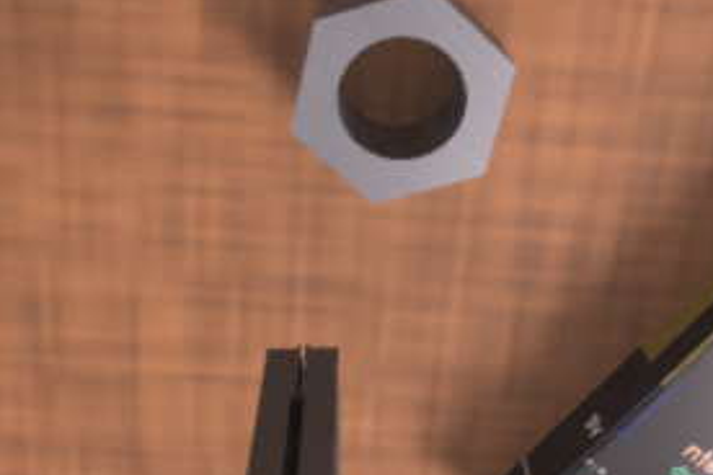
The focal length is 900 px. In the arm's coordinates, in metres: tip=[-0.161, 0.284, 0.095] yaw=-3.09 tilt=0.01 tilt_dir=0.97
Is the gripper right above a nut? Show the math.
Nut: at (424, 140)
Going straight down, the gripper lands at: (317, 271)
Error right in the image ~ 0.023 m
Error up in the image ~ 0.036 m
Image right, in the arm's axes = (cos(yaw), sin(yaw)) = (cos(-3.09), sin(-3.09)) = (-0.999, -0.052)
Image up, in the arm's axes = (-sin(yaw), cos(yaw)) = (0.052, -0.999)
Move = error right * image right + error up * image up = 0.023 * (-0.999, -0.052) + 0.036 * (0.052, -0.999) = (-0.021, -0.037) m
Goal = tip + move = (-0.161, 0.284) + (-0.021, -0.037) = (-0.182, 0.247) m
Distance to move = sqrt((-0.021)**2 + (-0.037)**2) = 0.043 m
Lined up (within 0.02 m)? 0.043 >= 0.02, so no
